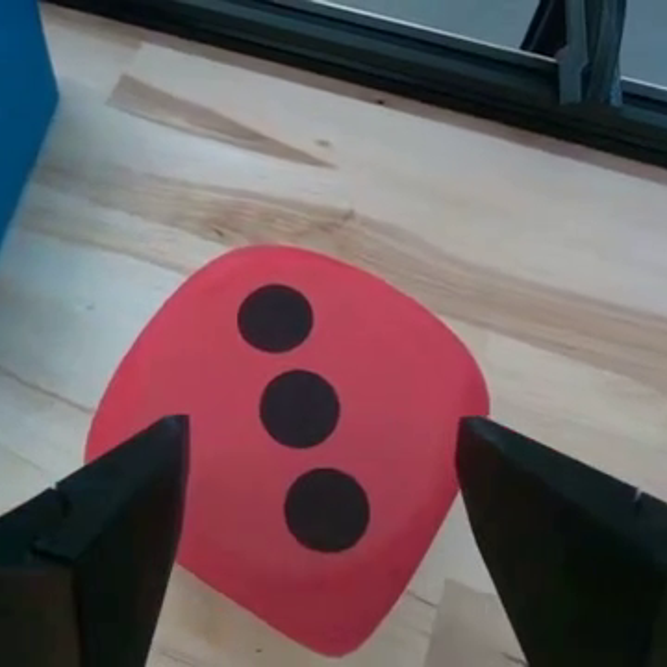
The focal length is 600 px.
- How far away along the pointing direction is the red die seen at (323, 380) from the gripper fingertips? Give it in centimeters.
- About 2.1 centimeters.
